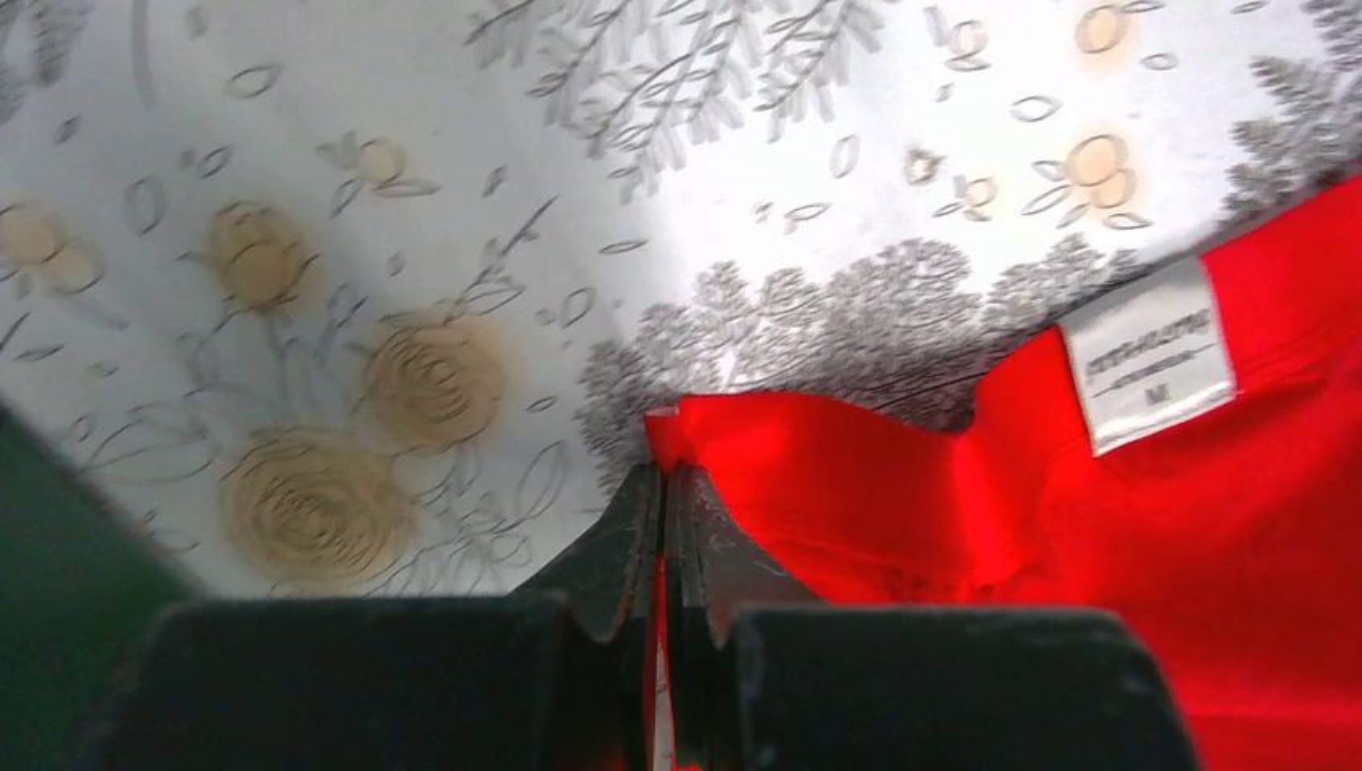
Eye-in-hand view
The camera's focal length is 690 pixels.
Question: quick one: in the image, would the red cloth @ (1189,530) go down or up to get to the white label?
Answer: up

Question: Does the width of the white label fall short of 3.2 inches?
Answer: yep

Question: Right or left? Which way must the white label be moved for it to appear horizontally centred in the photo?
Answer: left

